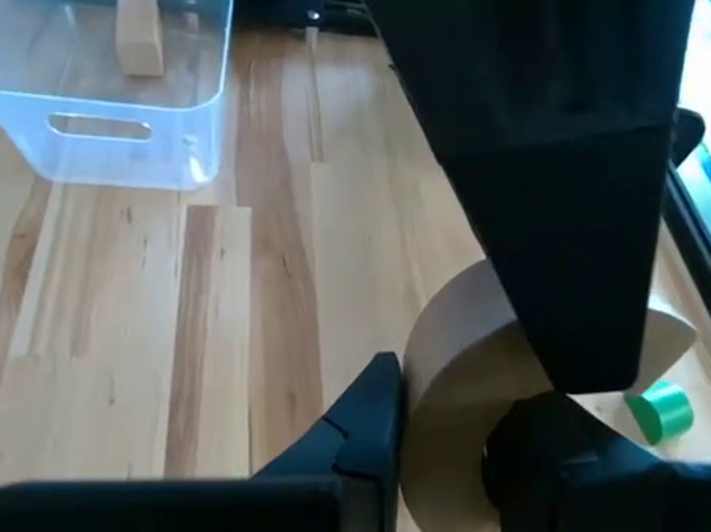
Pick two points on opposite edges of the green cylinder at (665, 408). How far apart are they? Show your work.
Real size ≈ 3.8 cm
Edge pixels: (636, 422), (688, 399)
Size in the image = √((688 - 636)² + (422 - 399)²) = 57 px
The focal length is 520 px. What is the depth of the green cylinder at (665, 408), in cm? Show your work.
Distance = focal length × real size / size in the image = 520 × 3.8 / 57 = 34.7 cm
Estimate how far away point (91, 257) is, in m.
0.328
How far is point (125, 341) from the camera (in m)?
0.306
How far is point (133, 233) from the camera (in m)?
0.343
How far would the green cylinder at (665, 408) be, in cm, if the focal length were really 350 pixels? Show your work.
Distance = focal length × real size / size in the image = 350 × 3.8 / 57 = 23.3 cm
